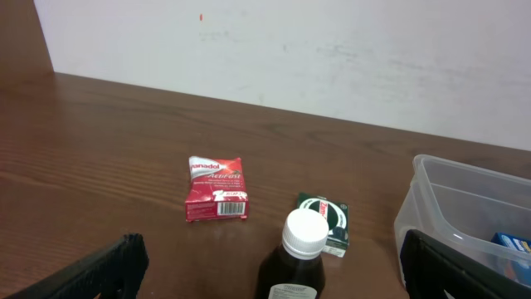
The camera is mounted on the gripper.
Pointing the fingers straight at the bottle calls for a shift of 1.8 centimeters to the right and 8.4 centimeters down.
To reach the green Zam-Buk box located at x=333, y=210, the hand has to go right.
The TCP must translate sideways to align with the white cap, by 2.5 centimeters to the right.
Measured from the camera, the green Zam-Buk box is 31.7 centimeters away.
